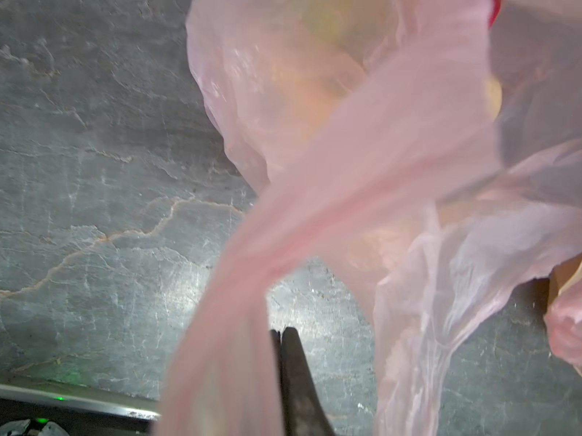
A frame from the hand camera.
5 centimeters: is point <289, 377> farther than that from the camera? yes
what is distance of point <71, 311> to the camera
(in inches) 8.0 inches
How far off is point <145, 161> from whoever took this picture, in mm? 206 millimeters
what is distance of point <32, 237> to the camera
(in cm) 19.0 centimeters
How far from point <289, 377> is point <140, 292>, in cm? 19.7 centimeters
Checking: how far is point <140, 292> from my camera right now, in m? 0.215 meters
